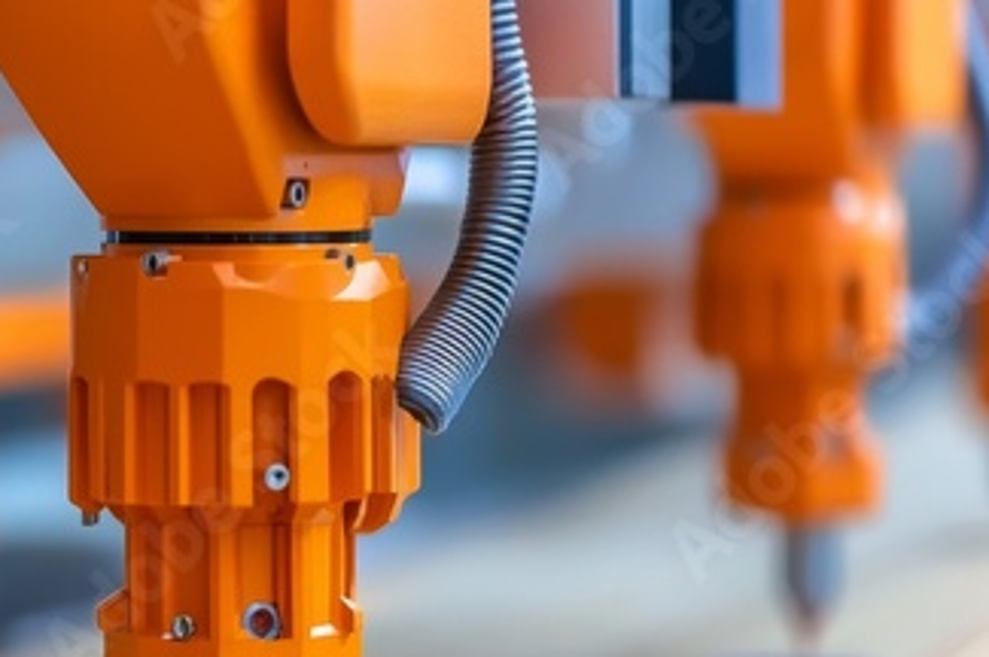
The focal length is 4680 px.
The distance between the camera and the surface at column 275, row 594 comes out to 2.03 meters.
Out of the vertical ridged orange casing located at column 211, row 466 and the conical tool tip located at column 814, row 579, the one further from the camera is the conical tool tip.
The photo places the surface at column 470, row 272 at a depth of 2.00 meters.
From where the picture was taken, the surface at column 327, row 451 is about 2.00 meters away.
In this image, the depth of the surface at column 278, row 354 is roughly 1.98 meters.
